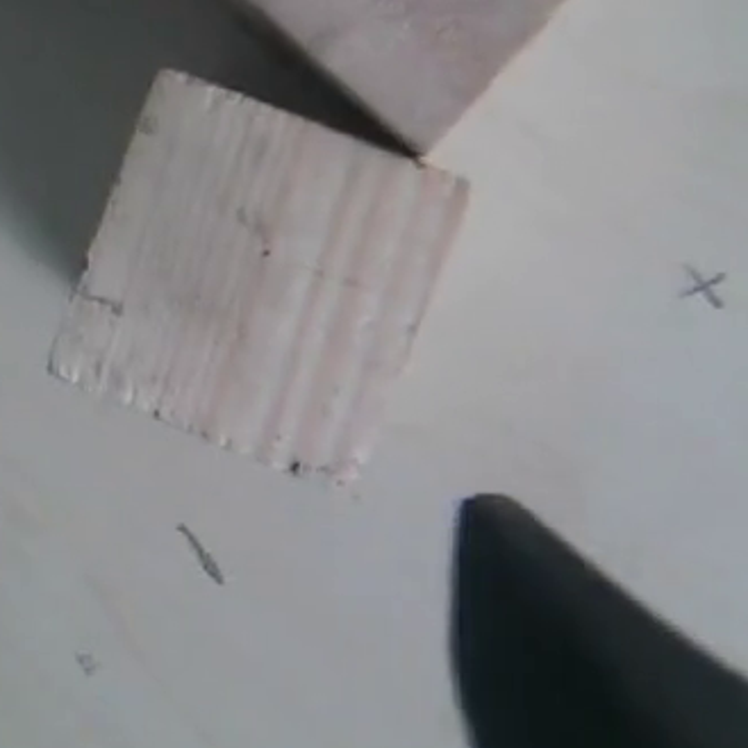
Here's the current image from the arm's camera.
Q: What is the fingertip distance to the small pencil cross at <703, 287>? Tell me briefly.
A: Measured at the fingertips, my distance to the small pencil cross at <703, 287> is 12 cm.
